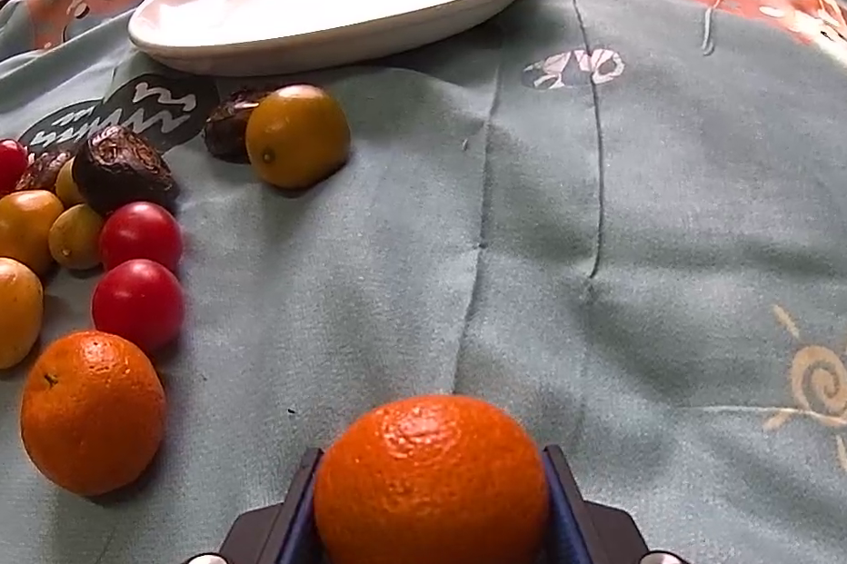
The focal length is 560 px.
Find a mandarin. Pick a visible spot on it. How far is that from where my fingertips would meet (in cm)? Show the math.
Where the fingertips would meet: at (441, 475), depth ≈ 12.9 cm
Mandarin: at (431, 501), depth ≈ 8.7 cm
Forward = object depth − fingertip depth = 8.7 − 12.9 = -4.2 cm
Right of the fingertips ≈ -0.2 cm
Down from the fingertips ≈ -0.7 cm
Straight-line distance = √(forward² + right² + down²) = √((-4.2)² + (-0.2)² + (-0.7)²) = 4.3 cm
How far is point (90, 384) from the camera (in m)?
0.116
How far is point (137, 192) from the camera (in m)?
0.179
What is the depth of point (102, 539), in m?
0.121
